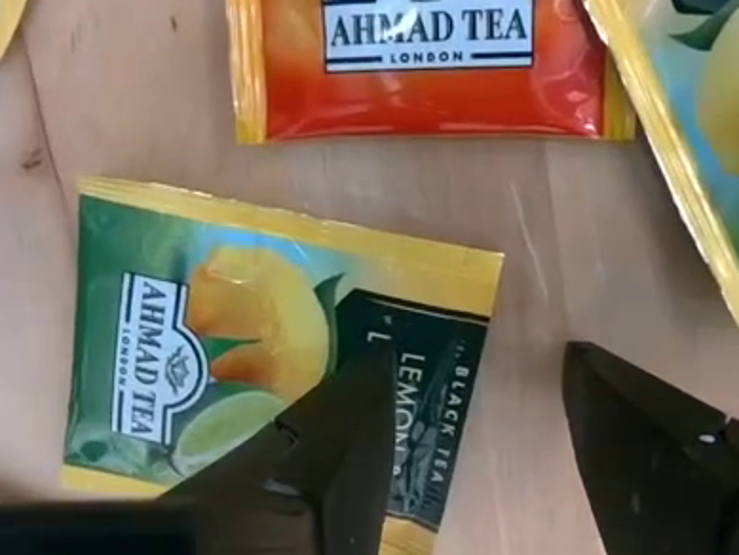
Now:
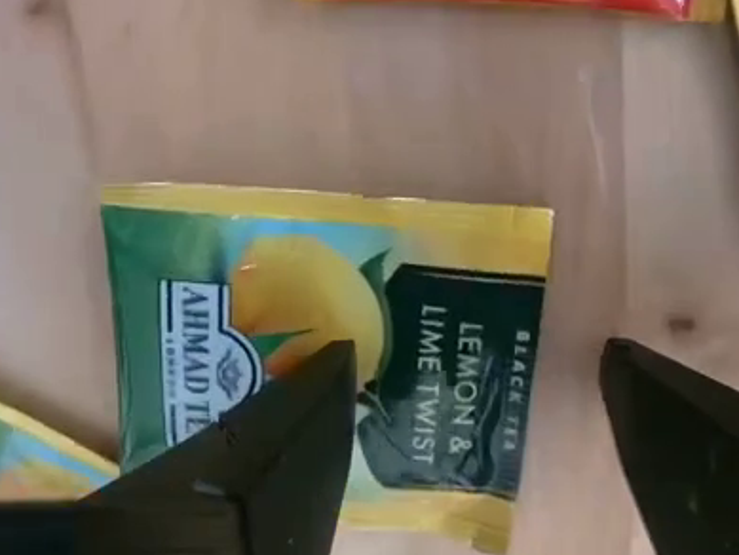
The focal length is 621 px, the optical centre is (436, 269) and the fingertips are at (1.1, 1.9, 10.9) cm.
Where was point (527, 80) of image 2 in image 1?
[461, 200]
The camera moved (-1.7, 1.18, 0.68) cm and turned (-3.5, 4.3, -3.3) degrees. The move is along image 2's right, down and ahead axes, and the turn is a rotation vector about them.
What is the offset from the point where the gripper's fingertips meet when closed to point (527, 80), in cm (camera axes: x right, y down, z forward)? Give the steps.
Same point in image 1: (461, 200)
Lens distortion: small
With the camera's turn undone = (461, 200) rotated by (3.5, -4.3, 3.3) degrees = (419, 162)
Shift in x = 419 - 527 = -108 px
Pixels from centre = 419 - 436 = -17 px
Depth = (focal length * move right - pixels from centre * move ahead) / shift = (621 * (-1.7) - (-17) * 0.68) / (-108) = (-1055.7 - (-11.56)) / (-108) = -1044.14 / (-108) = 9.7 cm
Right of the camera = (x - centre x) * depth / focal length = (527 - 436) * 9.7 / 621 = 1.4 cm
Down from the camera = (y - centre y) * depth / focal length = (80 - 269) * 9.7 / 621 = -3.0 cm
From the fingertips = (right, down, depth) - fingertips = (1.4, -3.0, 9.7) - (1.1, 1.9, 10.9) = (0.3, -4.9, -1.2) cm
Between the fingers? no
